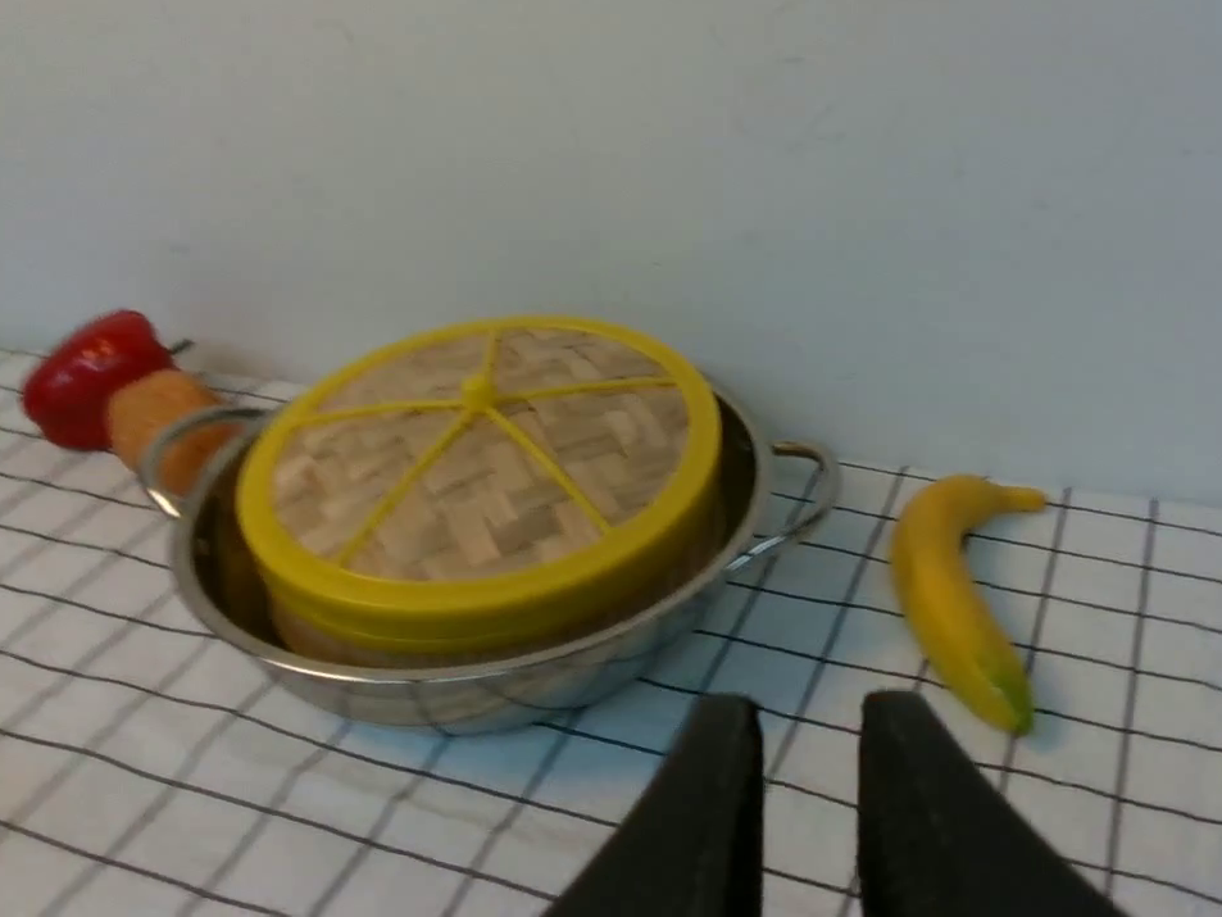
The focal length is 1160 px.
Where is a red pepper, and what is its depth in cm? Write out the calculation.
Pixel: (108, 354)
Edges: (45, 436), (151, 324)
Apparent size = sqrt((151 - 45)**2 + (436 - 324)**2) = 154 px
Real size ~ 9.2 cm
Distance from the camera = focal length * real size / apparent size = 1160 * 9.2 / 154 = 69.3 cm
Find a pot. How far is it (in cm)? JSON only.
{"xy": [518, 688], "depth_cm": 48.2}
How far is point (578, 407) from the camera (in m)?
0.563
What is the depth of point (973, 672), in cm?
52.1
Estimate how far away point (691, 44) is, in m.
0.591
